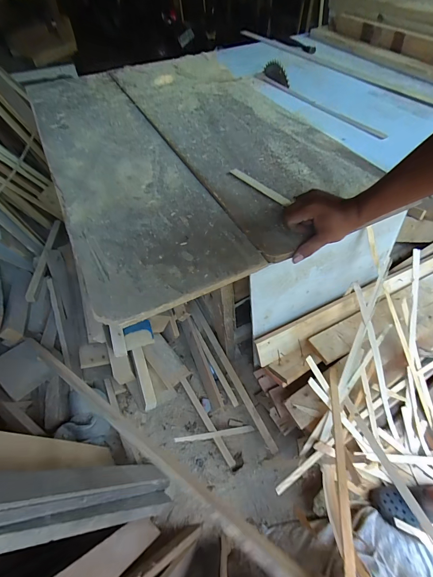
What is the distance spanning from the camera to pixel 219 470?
985 millimetres

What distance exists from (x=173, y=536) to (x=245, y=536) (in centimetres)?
54.5

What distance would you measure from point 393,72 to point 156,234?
38.66 inches

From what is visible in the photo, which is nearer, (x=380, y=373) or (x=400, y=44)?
(x=380, y=373)

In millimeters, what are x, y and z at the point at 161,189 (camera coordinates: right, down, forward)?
(-105, -194, 605)

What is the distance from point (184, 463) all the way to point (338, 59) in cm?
151.9

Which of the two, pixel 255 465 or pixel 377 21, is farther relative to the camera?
pixel 377 21

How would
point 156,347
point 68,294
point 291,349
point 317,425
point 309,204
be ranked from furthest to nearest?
1. point 68,294
2. point 156,347
3. point 291,349
4. point 317,425
5. point 309,204

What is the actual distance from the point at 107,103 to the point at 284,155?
22.68 inches

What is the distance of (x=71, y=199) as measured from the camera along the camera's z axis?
61.1cm

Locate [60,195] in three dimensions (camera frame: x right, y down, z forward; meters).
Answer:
(-0.311, -0.185, 0.632)

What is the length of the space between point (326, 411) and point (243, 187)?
2.211ft

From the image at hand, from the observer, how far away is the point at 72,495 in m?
0.59

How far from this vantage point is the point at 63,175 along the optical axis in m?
0.68

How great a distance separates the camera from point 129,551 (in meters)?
0.73

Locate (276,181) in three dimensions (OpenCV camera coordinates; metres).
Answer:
(0.120, -0.209, 0.585)

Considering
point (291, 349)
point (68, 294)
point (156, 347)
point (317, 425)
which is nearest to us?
point (317, 425)

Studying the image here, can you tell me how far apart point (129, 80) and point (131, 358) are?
917 mm

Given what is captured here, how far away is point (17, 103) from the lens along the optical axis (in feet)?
4.71

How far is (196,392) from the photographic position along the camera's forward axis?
1.17 metres

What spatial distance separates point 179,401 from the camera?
113.4cm

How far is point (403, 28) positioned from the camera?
3.349ft
